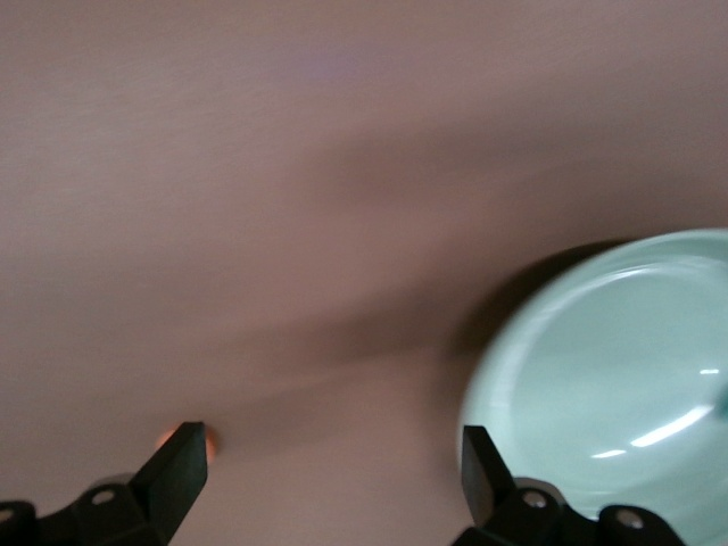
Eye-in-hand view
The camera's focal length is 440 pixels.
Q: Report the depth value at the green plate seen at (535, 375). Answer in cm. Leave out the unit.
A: 23.3
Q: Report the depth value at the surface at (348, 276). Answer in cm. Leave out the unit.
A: 21.7
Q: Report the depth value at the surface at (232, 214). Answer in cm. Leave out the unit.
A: 20.6
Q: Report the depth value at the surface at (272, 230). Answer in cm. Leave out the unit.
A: 20.9
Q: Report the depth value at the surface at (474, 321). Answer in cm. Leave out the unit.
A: 22.7
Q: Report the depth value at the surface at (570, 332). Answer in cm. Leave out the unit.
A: 22.6
